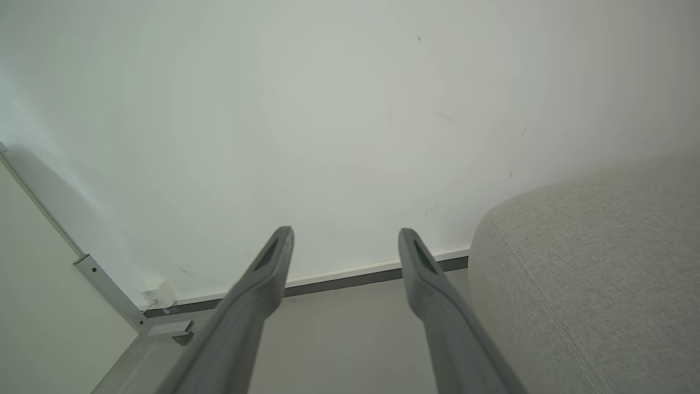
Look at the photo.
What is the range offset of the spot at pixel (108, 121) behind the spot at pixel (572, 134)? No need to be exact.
about 10 cm
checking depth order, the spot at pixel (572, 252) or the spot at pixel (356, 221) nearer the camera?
the spot at pixel (572, 252)
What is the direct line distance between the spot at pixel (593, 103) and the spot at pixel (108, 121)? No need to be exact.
about 114 cm
